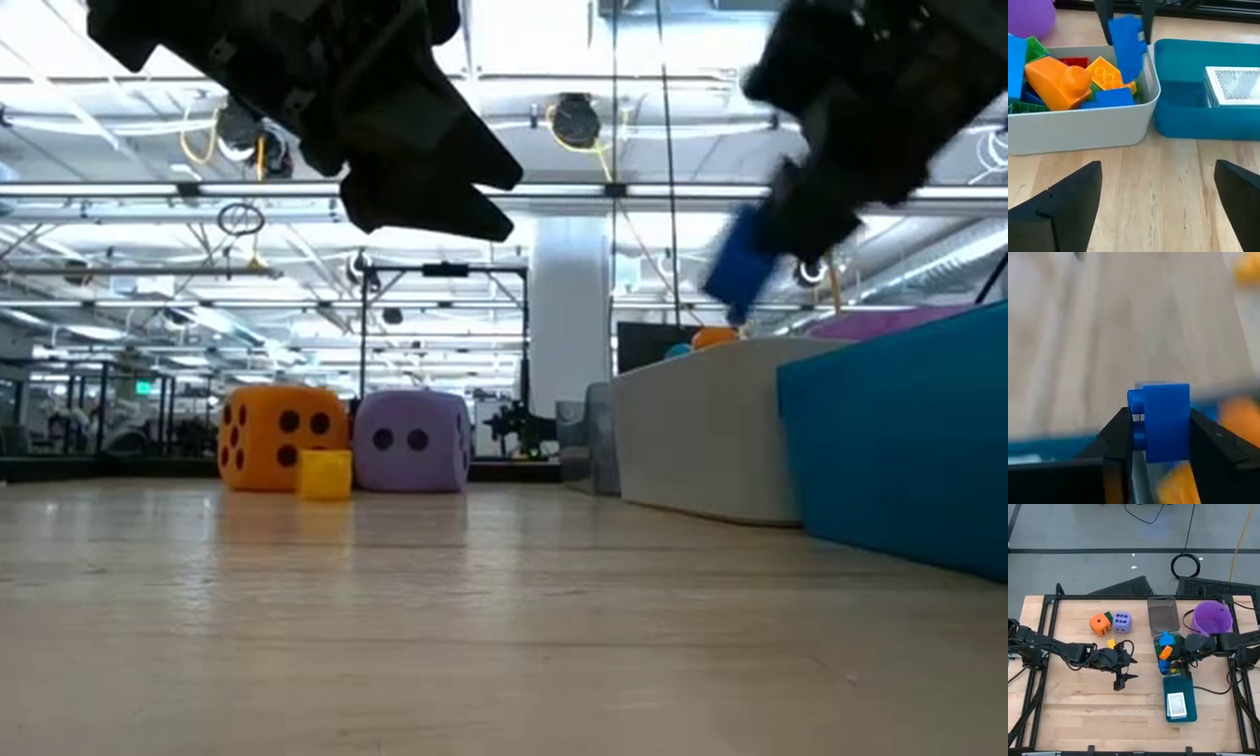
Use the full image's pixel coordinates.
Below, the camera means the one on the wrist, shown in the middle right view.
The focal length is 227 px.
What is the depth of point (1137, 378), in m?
0.27
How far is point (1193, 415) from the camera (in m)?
0.10
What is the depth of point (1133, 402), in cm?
9.4
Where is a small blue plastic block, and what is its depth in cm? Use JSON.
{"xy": [1160, 420], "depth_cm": 8.8}
